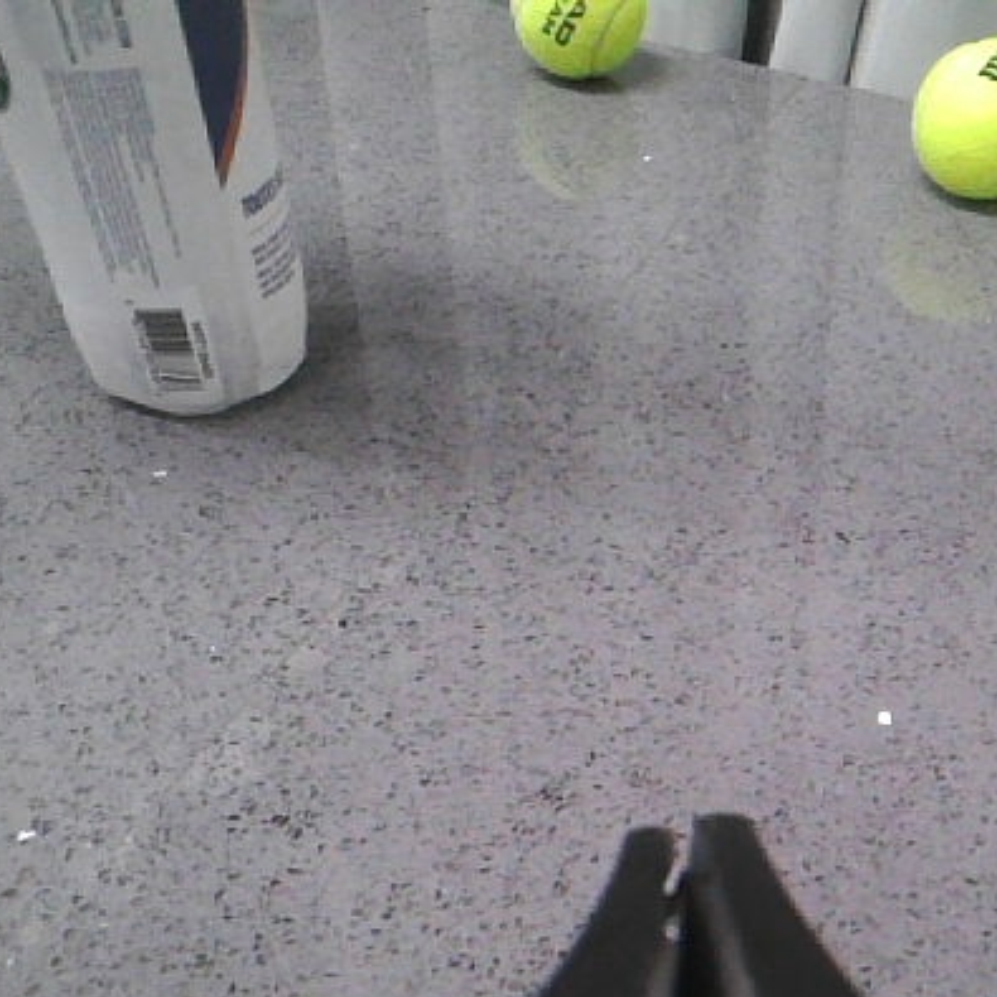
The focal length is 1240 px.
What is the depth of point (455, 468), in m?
0.396
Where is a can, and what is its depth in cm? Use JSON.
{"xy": [155, 203], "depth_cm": 35.5}
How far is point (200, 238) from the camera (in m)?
0.357
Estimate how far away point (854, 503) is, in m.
0.400
